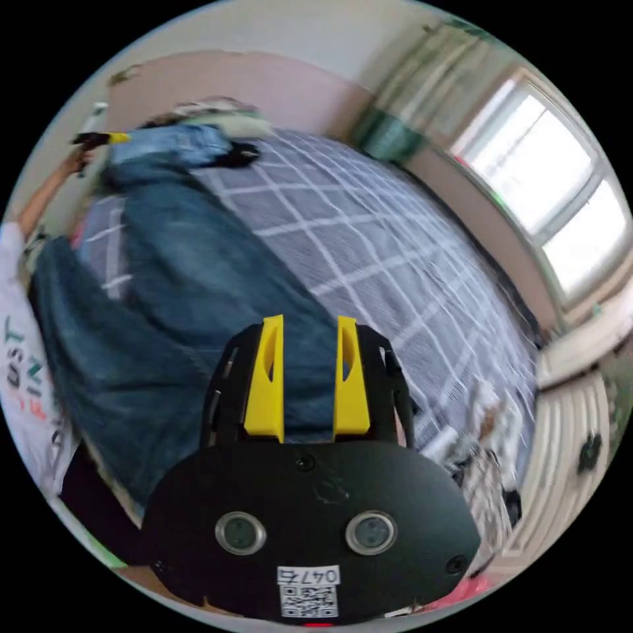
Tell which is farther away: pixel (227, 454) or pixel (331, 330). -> pixel (331, 330)
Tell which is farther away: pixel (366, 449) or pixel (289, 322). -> pixel (289, 322)
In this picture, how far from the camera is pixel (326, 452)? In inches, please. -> 1.8
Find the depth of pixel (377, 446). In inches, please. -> 1.9
